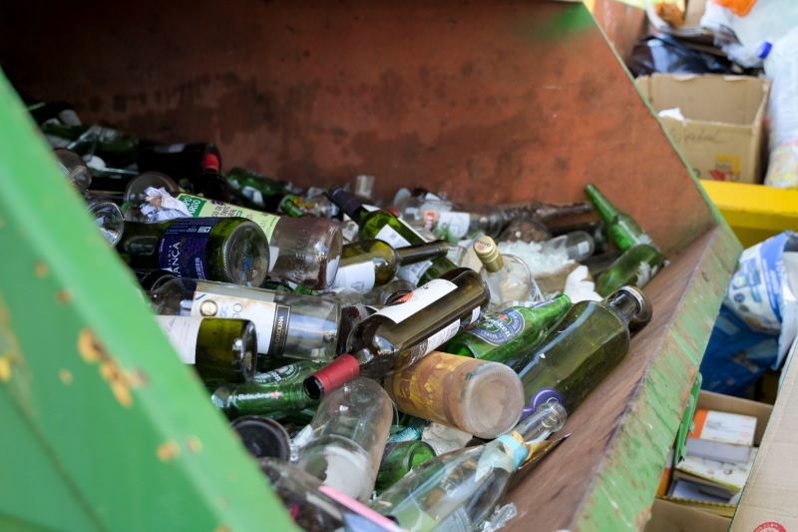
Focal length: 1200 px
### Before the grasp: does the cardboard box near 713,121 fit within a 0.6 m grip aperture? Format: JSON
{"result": true}

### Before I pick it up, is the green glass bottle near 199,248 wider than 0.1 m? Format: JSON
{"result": false}

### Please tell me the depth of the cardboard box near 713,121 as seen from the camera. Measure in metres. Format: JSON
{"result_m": 3.5}

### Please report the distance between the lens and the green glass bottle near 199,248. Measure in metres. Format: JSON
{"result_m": 1.6}

